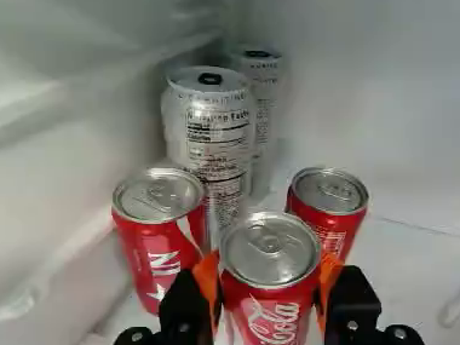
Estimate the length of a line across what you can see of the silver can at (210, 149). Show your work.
Real size ≈ 6.4 cm
Opposite edges: (166, 149), (254, 149)
Apparent size = 254 − 166 = 88 px
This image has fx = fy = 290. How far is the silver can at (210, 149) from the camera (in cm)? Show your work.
Depth = focal length × real size ÷ apparent size = 290 × 6.4 ÷ 88 = 21.1 cm
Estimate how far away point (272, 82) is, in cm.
26.4
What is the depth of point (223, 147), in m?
0.200
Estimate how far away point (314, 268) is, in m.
0.136
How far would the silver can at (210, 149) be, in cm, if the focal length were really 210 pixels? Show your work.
Depth = focal length × real size ÷ apparent size = 210 × 6.4 ÷ 88 = 15.3 cm
